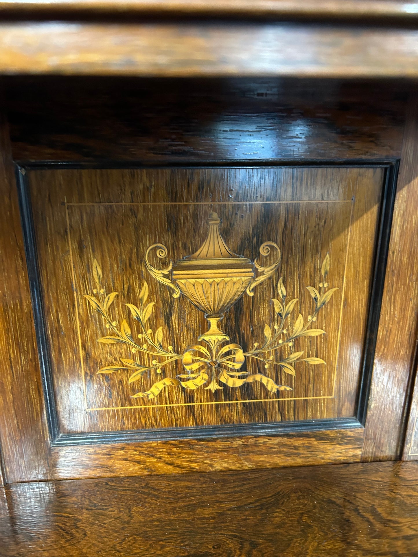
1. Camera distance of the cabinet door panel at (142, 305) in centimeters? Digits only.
41.8
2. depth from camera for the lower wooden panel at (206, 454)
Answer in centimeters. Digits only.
44.6
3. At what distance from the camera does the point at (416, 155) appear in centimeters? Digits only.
39.7
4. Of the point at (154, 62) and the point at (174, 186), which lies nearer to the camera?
point at (154, 62)
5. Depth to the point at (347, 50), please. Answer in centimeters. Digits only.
27.5
